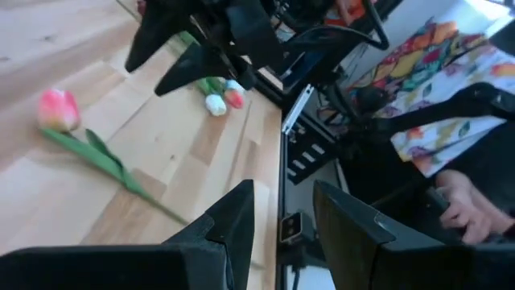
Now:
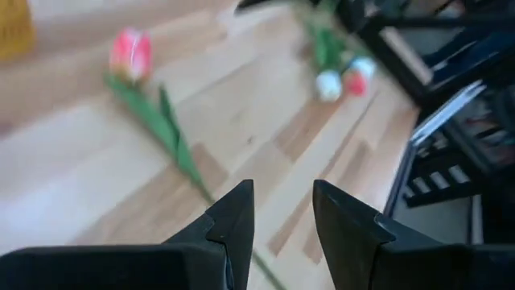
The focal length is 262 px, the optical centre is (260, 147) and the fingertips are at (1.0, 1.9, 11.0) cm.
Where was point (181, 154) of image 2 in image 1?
[127, 179]
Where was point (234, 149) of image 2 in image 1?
[163, 166]
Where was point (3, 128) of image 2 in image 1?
out of view
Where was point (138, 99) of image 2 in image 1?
[79, 143]
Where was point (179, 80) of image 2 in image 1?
[101, 121]
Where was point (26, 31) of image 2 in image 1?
out of view
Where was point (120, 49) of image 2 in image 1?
[49, 105]
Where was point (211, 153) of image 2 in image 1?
[147, 173]
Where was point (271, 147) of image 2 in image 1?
[190, 158]
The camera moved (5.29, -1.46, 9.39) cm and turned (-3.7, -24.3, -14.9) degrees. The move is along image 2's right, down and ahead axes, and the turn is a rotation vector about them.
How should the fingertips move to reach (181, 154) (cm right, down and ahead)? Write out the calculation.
Same point in image 1: (127, 179)
Lens distortion: small
Without the rotation = (127, 179) rotated by (3.7, 24.3, 14.9) degrees = (246, 142)
Disparity in x = 246 - 181 = 65 px
Pixels from centre = 246 - 260 = -14 px
Depth = (focal length * move right - pixels from centre * move ahead) / disparity = (262 * 5.29 - (-14) * 9.39) / 65 = (1385.98 - (-131.46)) / 65 = 1517.44 / 65 = 23.3 cm
Right of the camera = (x - centre x) * depth / focal length = (181 - 260) * 23.3 / 262 = -7.0 cm
Down from the camera = (y - centre y) * depth / focal length = (154 - 147) * 23.3 / 262 = 0.6 cm
Offset = (right, down, depth) - fingertips = (-7.0, 0.6, 23.3) - (1.0, 1.9, 11.0) = (-8.0, -1.3, 12.3) cm
If I closed now, would that point be between the fingertips? no
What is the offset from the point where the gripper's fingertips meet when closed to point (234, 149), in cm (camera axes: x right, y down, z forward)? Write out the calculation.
Same point in image 1: (163, 166)
Lens distortion: small
Without the rotation = (163, 166) rotated by (3.7, 24.3, 14.9) degrees = (278, 138)
Disparity in x = 278 - 234 = 44 px
Pixels from centre = 278 - 260 = 18 px
Depth = (focal length * move right - pixels from centre * move ahead) / disparity = (262 * 5.29 - 18 * 9.39) / 44 = (1385.98 - 169.02) / 44 = 1216.96 / 44 = 27.7 cm
Right of the camera = (x - centre x) * depth / focal length = (234 - 260) * 27.7 / 262 = -2.7 cm
Down from the camera = (y - centre y) * depth / focal length = (149 - 147) * 27.7 / 262 = 0.2 cm
Offset = (right, down, depth) - fingertips = (-2.7, 0.2, 27.7) - (1.0, 1.9, 11.0) = (-3.7, -1.7, 16.7) cm
If I closed now, would that point be between the fingertips? no
